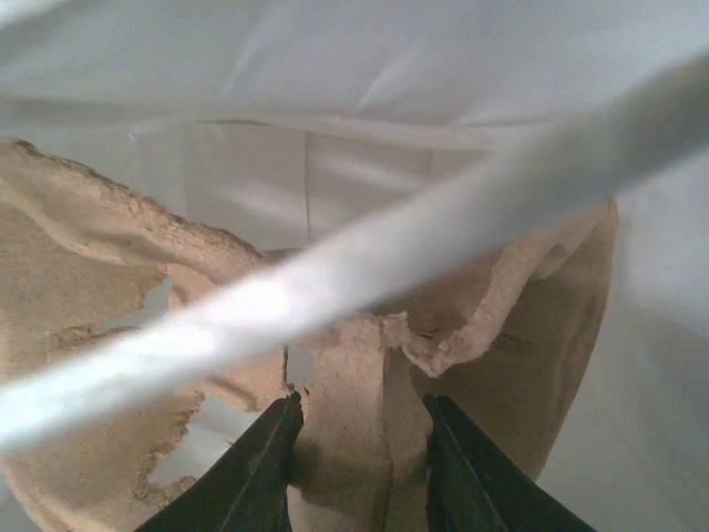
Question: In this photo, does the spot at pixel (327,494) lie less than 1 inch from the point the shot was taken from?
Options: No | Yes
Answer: No

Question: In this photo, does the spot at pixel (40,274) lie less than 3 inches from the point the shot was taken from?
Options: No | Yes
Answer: No

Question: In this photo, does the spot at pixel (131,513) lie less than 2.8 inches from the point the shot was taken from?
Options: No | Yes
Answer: No

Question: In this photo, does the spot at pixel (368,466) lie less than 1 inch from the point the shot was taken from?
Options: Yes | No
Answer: No

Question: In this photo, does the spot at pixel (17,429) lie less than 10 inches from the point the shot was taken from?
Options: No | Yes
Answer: Yes

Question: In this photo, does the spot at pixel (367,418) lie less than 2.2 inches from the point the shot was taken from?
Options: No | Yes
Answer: No

